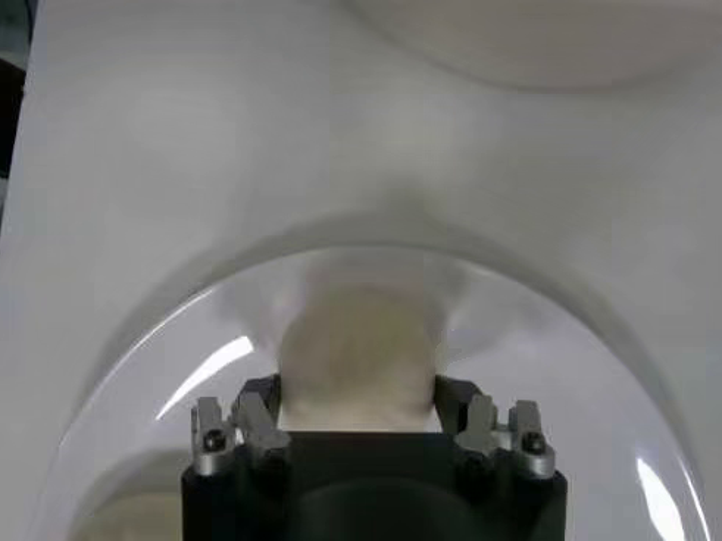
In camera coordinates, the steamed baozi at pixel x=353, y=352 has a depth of 224 millimeters.
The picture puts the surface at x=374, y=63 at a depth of 269 millimeters.
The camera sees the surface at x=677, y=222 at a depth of 265 millimeters.
